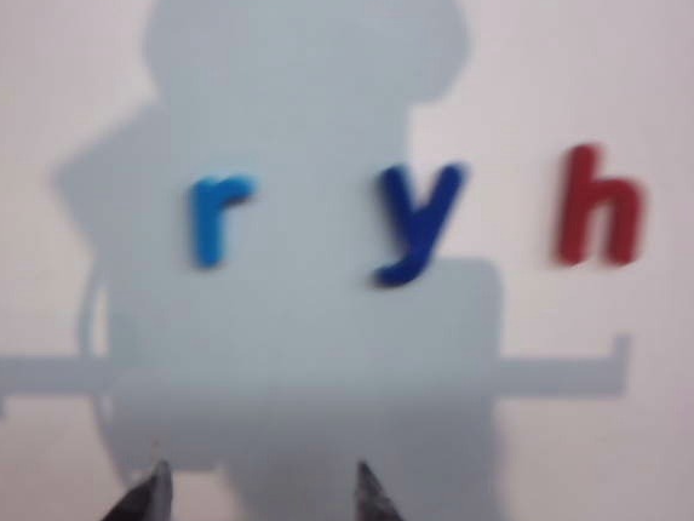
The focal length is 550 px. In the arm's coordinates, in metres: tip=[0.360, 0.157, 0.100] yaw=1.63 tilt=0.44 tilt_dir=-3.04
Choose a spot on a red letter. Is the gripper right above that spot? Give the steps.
Red letter: at (588, 193)
Spot straight below the gripper: (291, 360)
Gap right in the picture: about 0.081 m
Gap up in the picture: about 0.050 m
Picture right, in the arm's axes = (cos(yaw), sin(yaw)) = (cos(1.63), sin(1.63)) = (-0.059, 0.998)
Picture up, in the arm's axes = (-sin(yaw), cos(yaw)) = (-0.998, -0.059)
Move = gap right * picture right + gap up * picture up = 0.081 * (-0.059, 0.998) + 0.050 * (-0.998, -0.059) = (-0.055, 0.078) m
New position = tip + move = (0.360, 0.157) + (-0.055, 0.078) = (0.305, 0.235) m
Distance to move = sqrt((-0.055)^2 + 0.078^2) = 0.095 m
Lined up (within 0.02 m)? 0.095 >= 0.02, so no
